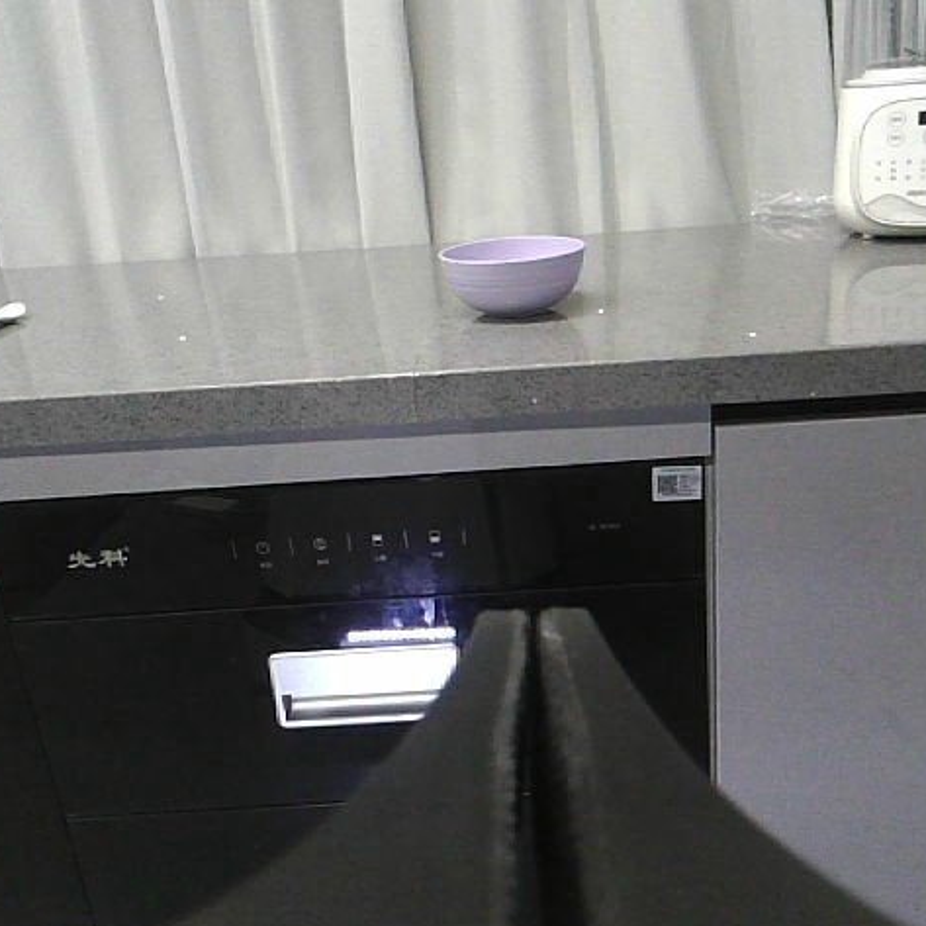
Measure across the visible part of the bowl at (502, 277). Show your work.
Physical size ≈ 11.4 cm
Opposite edges: (448, 280), (577, 273)
Apparent size = √((577 − 448)² + (280 − 273)²) = 129 px
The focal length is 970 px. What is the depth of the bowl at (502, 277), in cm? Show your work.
Depth = focal length × physical size / apparent size = 970 × 11.4 / 129 = 85.7 cm
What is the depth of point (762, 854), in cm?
7.0
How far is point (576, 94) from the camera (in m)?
1.292
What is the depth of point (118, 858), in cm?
92.7
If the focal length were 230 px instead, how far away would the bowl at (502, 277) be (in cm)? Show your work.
Depth = focal length × physical size / apparent size = 230 × 11.4 / 129 = 20.3 cm
